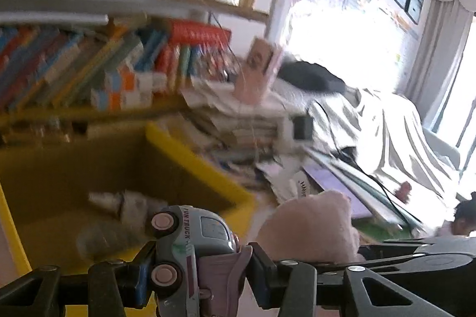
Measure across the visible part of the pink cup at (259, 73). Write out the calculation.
Actual size ≈ 8.7 cm
Endpoints: (241, 65), (273, 80)
Size in the image = √((273 - 241)² + (80 - 65)²) = 35 px
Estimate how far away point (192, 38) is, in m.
0.802
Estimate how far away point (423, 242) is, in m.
0.193
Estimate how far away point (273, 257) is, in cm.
20.5
